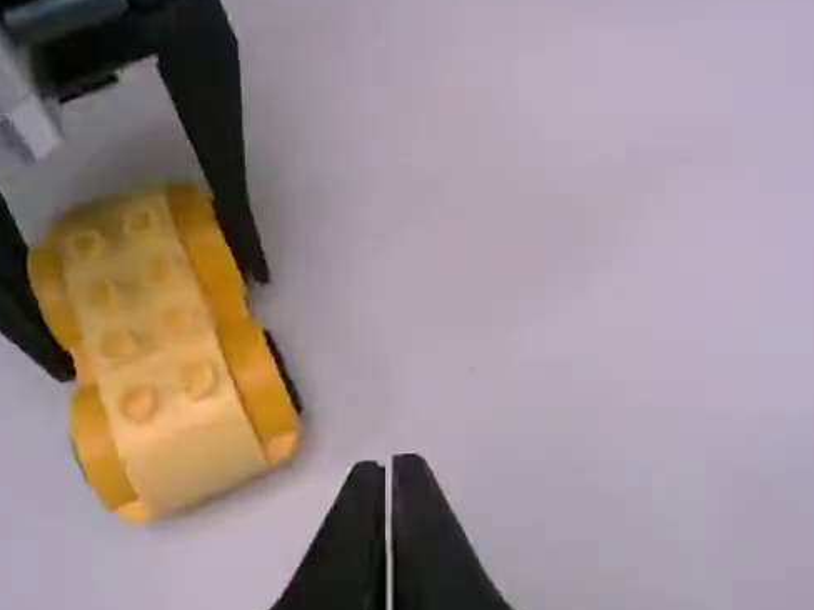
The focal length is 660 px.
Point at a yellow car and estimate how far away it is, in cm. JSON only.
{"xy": [152, 330], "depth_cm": 17.3}
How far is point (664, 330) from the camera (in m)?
0.212
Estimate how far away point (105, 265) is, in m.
0.181
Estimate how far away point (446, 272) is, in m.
0.222
